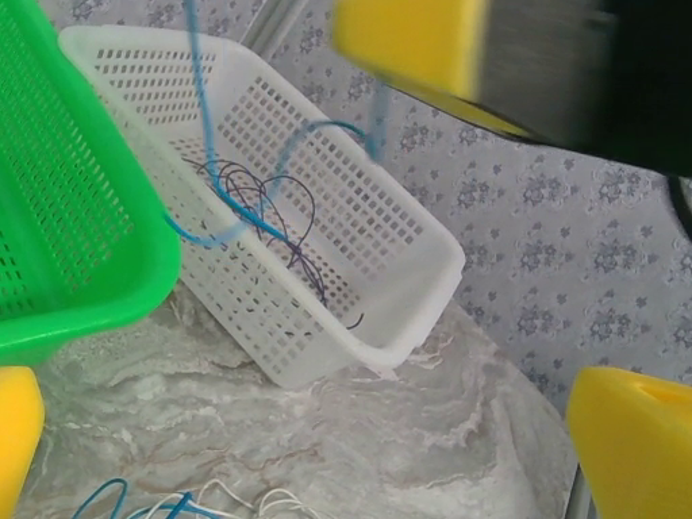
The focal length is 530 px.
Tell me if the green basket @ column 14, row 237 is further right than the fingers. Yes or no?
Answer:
No
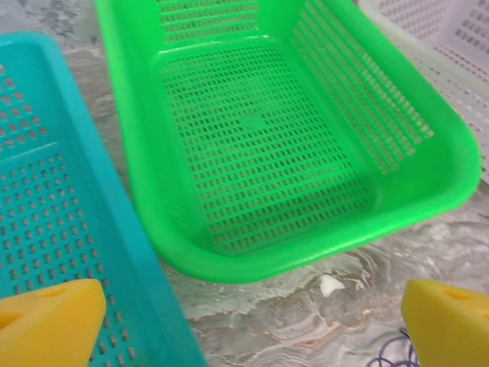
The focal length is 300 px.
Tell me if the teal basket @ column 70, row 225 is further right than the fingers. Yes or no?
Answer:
No
